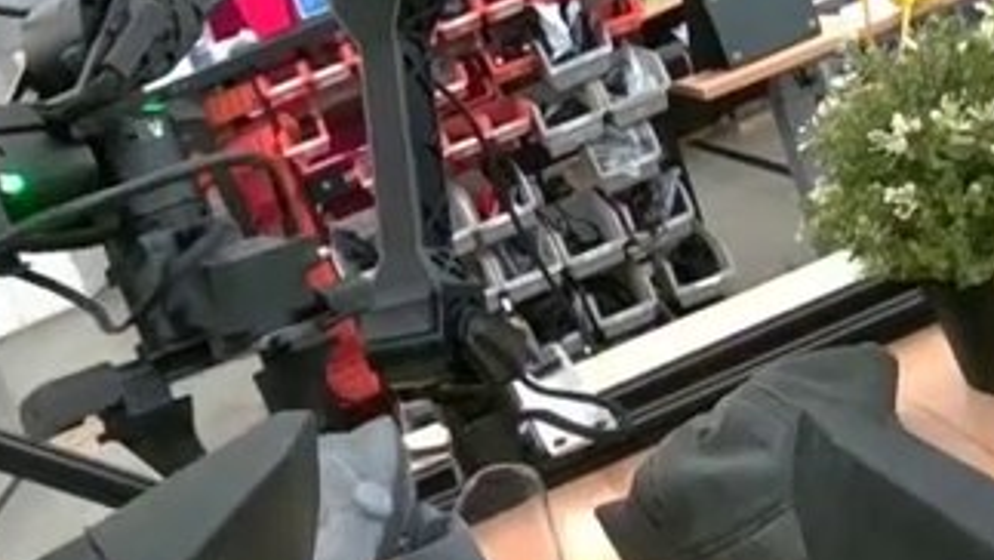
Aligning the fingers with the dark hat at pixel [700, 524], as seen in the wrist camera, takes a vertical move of 24 cm down.
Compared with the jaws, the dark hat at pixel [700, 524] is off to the right.
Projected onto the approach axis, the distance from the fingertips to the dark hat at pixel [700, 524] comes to 34 cm.
